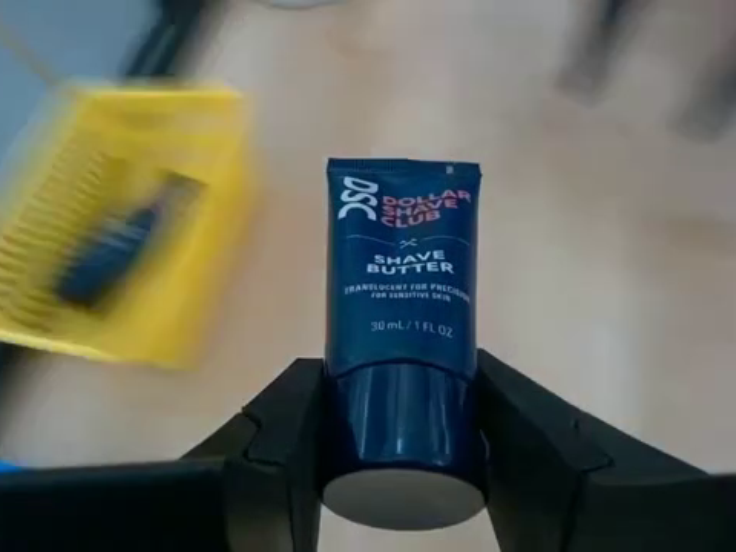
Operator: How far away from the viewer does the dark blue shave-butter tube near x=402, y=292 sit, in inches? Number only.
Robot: 3.4
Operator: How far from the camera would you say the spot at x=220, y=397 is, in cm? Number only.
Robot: 23.0
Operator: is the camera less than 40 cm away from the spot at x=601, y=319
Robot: Yes
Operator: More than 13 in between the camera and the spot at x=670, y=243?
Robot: No
